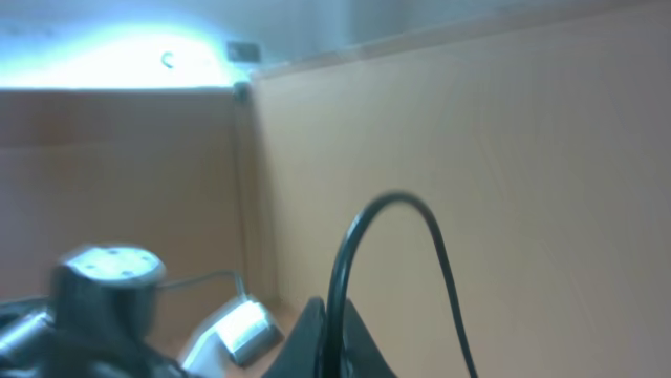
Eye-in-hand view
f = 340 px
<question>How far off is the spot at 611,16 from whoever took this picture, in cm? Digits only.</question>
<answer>40.8</answer>
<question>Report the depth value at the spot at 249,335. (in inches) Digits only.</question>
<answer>10.5</answer>
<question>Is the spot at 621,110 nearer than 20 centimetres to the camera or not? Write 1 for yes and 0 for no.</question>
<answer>0</answer>
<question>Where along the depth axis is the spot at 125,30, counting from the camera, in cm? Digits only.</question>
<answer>206.3</answer>
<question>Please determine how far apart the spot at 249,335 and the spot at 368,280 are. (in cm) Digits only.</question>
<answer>59.2</answer>
